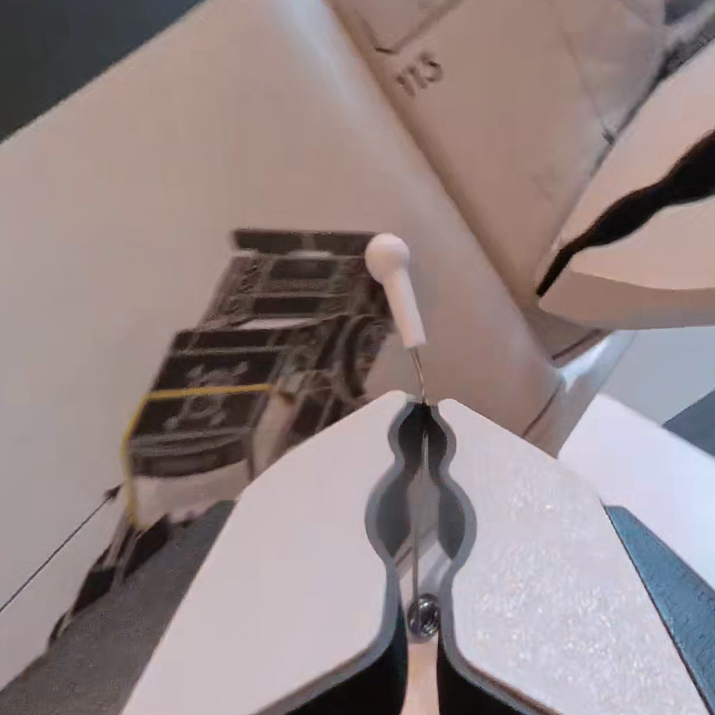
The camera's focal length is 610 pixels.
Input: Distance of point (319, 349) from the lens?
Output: Point (319, 349) sits about 139 millimeters away.
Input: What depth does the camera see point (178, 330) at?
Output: It's roughly 125 millimeters from the lens.
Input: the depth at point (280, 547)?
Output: Close to 84 millimeters.
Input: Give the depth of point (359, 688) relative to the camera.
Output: Point (359, 688) sits about 64 millimeters away.
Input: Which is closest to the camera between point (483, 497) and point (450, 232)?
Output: That's point (483, 497).
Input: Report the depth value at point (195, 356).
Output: About 126 millimeters from the camera.
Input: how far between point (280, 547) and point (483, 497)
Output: Best guess: 32 millimeters.
